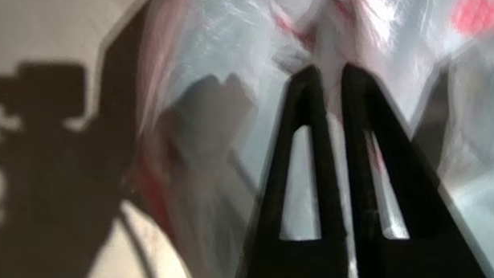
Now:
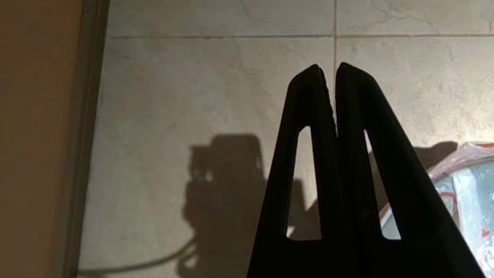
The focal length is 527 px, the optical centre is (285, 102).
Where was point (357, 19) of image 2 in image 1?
out of view
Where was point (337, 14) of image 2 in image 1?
out of view
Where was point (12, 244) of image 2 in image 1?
out of view
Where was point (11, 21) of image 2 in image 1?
out of view
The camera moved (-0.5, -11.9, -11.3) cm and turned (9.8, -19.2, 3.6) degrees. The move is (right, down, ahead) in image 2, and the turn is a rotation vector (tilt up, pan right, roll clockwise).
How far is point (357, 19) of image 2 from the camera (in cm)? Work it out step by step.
In image 1: out of view, so can't triangulate
Depth by eye ≈ 67.5 cm
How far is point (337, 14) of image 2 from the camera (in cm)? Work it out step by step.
In image 1: out of view, so can't triangulate
Depth by eye ≈ 68.0 cm
